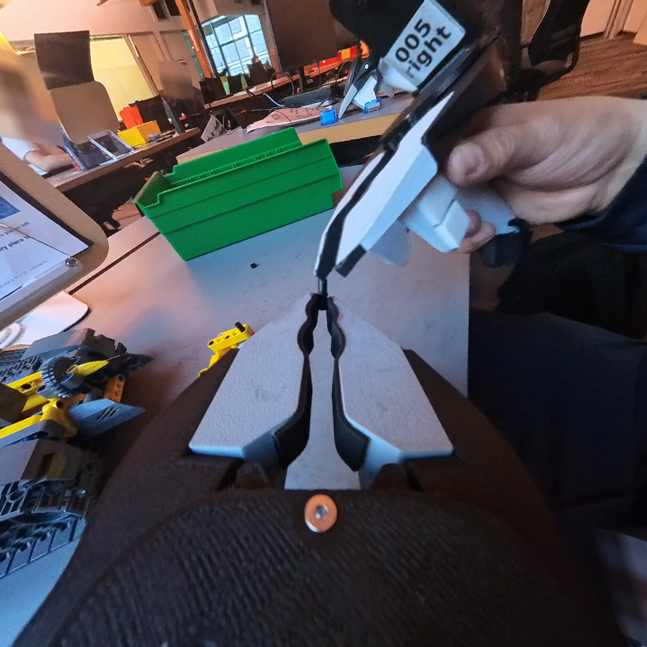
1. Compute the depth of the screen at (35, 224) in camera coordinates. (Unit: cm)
33 cm
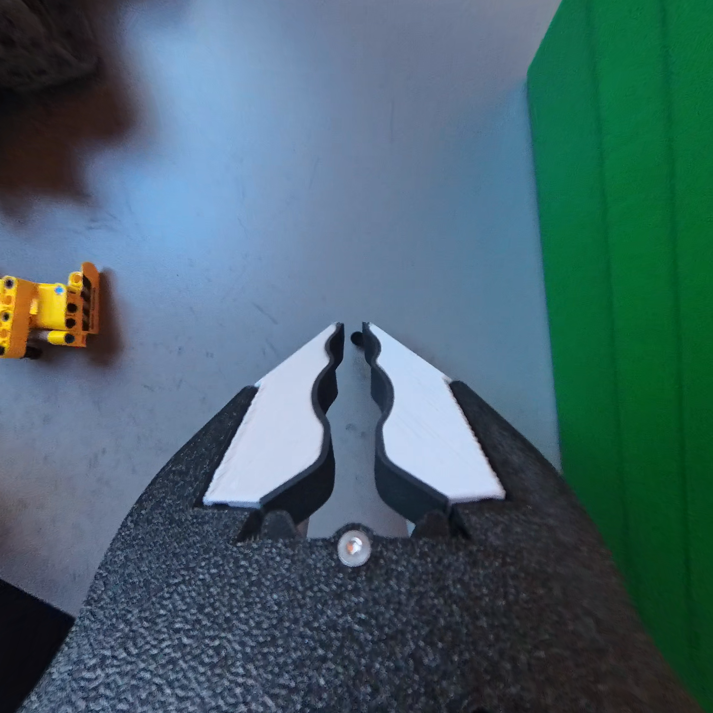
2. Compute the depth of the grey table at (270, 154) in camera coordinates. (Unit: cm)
16 cm
